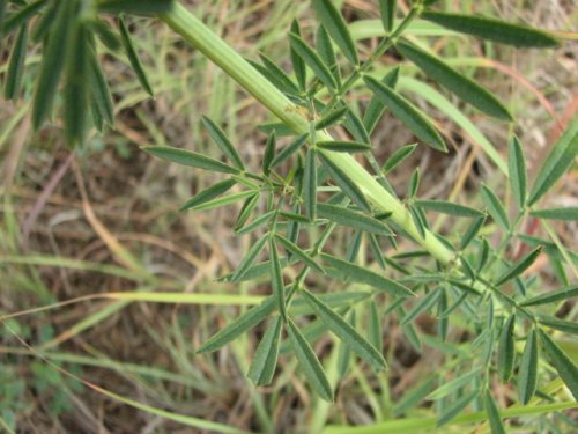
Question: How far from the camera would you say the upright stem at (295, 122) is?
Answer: about 23.3 cm

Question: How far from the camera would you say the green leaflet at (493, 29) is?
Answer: about 19.7 cm

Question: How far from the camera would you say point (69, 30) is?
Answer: about 16.6 cm

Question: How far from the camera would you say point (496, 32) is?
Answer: about 19.6 cm

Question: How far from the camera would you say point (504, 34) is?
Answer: about 19.4 cm

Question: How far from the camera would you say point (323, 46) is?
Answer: about 24.9 cm

